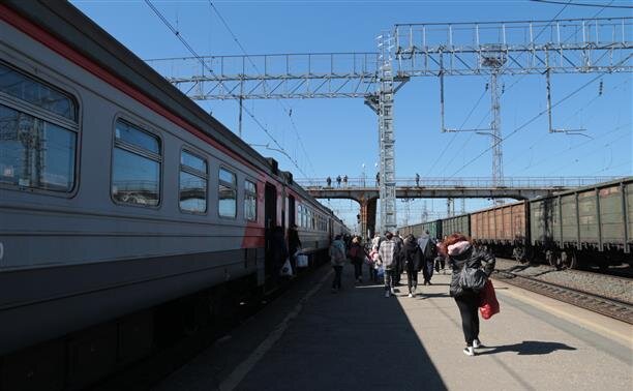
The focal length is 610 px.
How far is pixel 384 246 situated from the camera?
533 inches

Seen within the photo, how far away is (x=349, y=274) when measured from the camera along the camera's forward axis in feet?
70.7

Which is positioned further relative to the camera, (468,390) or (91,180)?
(468,390)

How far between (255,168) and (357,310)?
130 inches

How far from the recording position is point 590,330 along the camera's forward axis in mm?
8883

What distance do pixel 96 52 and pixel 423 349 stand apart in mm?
5314

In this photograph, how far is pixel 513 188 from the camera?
73.0m

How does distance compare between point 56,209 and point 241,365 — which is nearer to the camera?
point 56,209

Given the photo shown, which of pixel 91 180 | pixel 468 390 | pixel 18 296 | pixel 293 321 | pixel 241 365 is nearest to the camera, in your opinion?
pixel 18 296

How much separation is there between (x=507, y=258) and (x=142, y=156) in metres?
30.1

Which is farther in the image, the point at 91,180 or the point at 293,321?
the point at 293,321

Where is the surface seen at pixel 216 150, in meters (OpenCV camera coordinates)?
(-1.30, -0.58, 7.86)

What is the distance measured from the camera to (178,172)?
250 inches

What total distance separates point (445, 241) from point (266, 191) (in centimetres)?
494

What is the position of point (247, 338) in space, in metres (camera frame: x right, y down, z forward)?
(-1.00, 2.08, 8.78)

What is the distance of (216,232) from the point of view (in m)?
7.75

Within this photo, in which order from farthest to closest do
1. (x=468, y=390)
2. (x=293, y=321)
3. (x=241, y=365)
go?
(x=293, y=321) → (x=241, y=365) → (x=468, y=390)

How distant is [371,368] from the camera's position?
22.0ft

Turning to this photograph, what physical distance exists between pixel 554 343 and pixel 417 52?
20.5m

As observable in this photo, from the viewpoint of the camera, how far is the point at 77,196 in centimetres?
422

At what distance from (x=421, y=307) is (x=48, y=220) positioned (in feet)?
29.1

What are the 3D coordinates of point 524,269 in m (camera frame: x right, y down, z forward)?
(8.07, 2.86, 23.45)

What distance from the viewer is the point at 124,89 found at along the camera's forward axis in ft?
16.6
